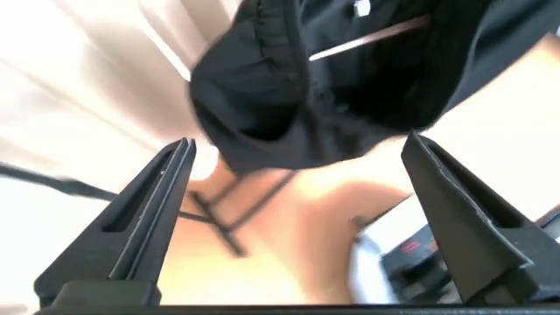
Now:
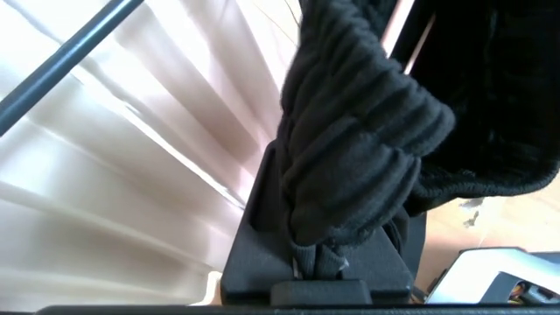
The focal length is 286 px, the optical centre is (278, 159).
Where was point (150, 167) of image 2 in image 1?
[132, 53]
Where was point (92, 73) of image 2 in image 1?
out of view
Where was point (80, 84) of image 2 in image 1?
out of view
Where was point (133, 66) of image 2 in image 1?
out of view
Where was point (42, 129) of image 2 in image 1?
out of view
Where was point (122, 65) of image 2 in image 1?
out of view
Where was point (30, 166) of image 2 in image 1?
out of view
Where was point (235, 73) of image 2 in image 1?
out of view
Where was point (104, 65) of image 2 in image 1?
out of view
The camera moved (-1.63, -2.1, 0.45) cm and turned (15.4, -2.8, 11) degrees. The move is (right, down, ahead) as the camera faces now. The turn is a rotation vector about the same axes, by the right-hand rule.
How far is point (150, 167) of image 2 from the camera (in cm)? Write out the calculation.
Match in image 1: (132, 53)
Lens distortion: small
Without the rotation = (132, 53) rotated by (-15.4, 2.8, -11) degrees = (146, 161)
Parallax in y = 161 - 167 = -6 px, too small to triangulate
Depth by eye ≈ 79.4 cm
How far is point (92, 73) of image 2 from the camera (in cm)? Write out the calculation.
Match in image 1: out of view, so can't triangulate
Depth by eye ≈ 59.4 cm
